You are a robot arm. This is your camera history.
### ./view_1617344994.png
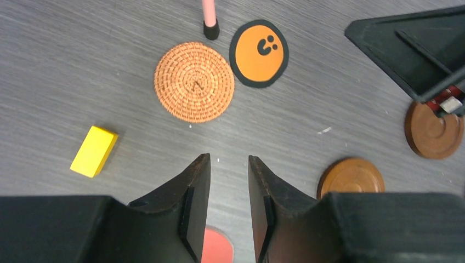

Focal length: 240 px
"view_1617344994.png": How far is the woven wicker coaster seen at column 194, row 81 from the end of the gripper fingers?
172 mm
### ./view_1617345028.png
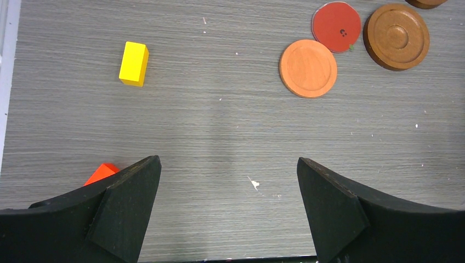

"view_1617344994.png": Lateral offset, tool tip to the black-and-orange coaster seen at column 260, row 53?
Right: 40 mm
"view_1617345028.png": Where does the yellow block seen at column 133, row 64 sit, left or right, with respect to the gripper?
Left
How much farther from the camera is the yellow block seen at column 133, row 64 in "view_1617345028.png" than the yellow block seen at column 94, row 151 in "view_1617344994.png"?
48 mm
